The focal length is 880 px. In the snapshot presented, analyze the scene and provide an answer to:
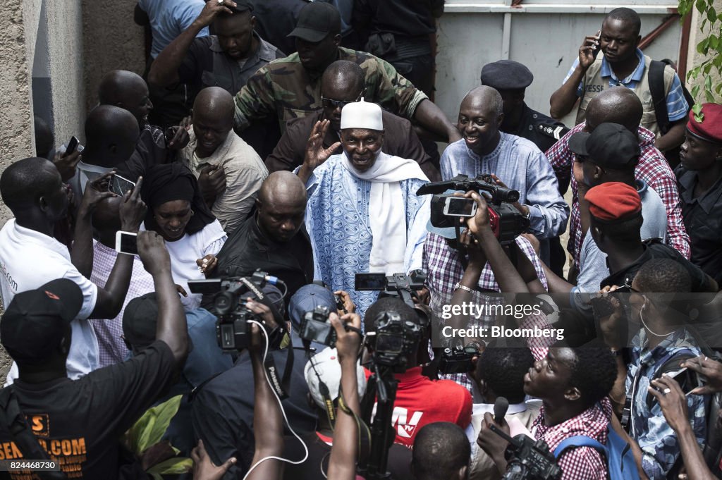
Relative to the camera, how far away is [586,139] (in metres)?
4.77

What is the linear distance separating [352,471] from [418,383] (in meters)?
0.62

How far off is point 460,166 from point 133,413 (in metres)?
2.65

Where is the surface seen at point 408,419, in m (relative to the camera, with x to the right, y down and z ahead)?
(0.18, 0.67, 3.29)

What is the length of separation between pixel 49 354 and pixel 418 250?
2.14 metres

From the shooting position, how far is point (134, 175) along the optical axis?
4.68 meters

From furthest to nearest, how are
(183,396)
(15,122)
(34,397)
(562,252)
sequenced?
(562,252), (15,122), (183,396), (34,397)

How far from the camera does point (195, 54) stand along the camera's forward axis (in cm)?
583

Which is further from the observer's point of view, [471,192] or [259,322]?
[471,192]

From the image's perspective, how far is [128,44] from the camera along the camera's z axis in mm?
6852

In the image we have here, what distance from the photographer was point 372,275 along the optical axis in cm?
367

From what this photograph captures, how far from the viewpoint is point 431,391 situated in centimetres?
333

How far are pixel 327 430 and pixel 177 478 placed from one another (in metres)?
0.63

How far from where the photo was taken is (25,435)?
9.46 feet

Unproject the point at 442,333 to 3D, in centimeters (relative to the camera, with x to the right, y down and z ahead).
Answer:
(37, 42, 398)

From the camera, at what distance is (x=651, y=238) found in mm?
4102

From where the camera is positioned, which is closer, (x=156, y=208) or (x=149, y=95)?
(x=156, y=208)

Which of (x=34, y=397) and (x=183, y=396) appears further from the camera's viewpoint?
(x=183, y=396)

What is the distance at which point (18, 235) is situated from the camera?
3.55 meters

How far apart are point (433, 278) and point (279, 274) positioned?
2.62 feet

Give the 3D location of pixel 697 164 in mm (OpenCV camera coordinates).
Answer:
(1894, -424, 4953)

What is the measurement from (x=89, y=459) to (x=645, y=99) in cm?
426

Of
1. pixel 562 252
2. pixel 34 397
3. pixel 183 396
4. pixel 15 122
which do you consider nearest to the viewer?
pixel 34 397
